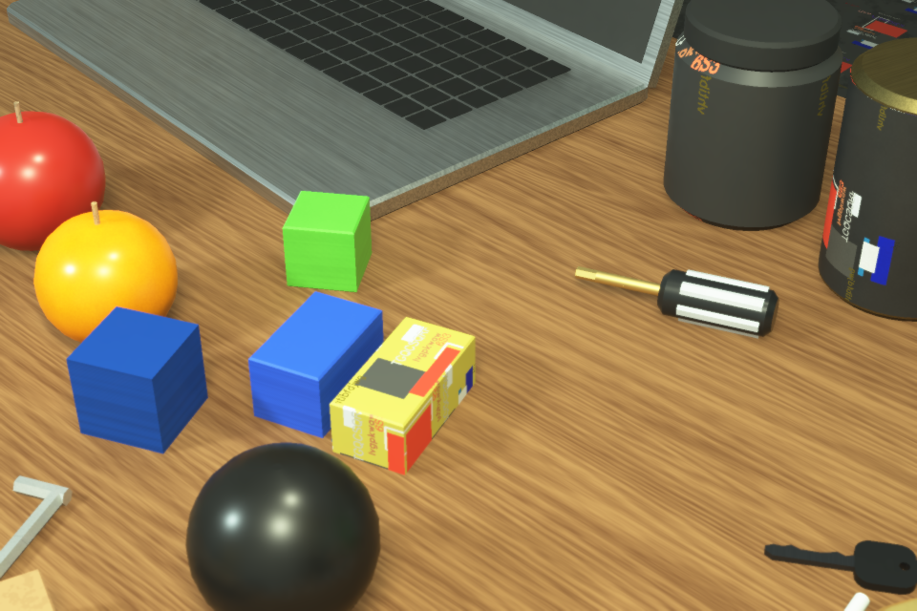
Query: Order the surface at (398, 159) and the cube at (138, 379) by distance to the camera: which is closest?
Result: the cube at (138, 379)
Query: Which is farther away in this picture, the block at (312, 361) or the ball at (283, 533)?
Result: the block
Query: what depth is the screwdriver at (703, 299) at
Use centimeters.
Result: 64.8 cm
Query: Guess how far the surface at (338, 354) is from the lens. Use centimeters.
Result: 59.3 cm
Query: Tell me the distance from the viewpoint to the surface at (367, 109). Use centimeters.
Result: 80.9 cm
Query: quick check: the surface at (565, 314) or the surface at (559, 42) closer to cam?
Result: the surface at (565, 314)
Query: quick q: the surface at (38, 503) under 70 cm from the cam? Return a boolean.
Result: true
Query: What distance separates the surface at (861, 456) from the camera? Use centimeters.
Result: 58.9 cm
